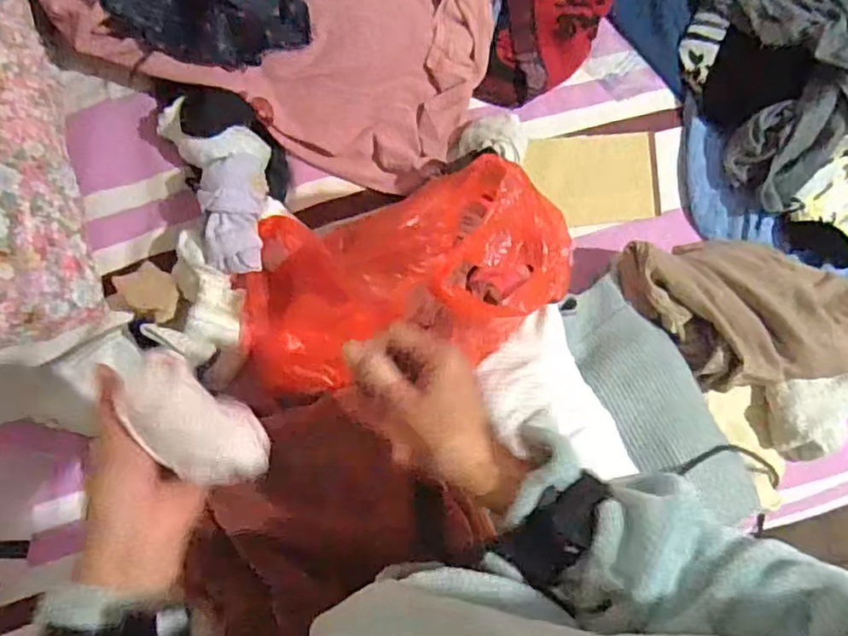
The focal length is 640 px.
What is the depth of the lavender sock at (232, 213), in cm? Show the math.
Opposite edges: (233, 153), (233, 274)
Actual span ≈ 11.2 cm
Apparent span = 274 − 153 = 121 px
Distance = focal length × actual span / apparent span = 640 × 11.2 / 121 = 59.2 cm
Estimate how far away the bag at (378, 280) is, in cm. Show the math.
Opposite edges: (244, 329), (569, 233)
Actual span ≈ 30.7 cm
Apparent span = √((569 − 244)² + (329 − 233)²) = 339 px
Distance = focal length × actual span / apparent span = 640 × 30.7 / 339 = 58.0 cm
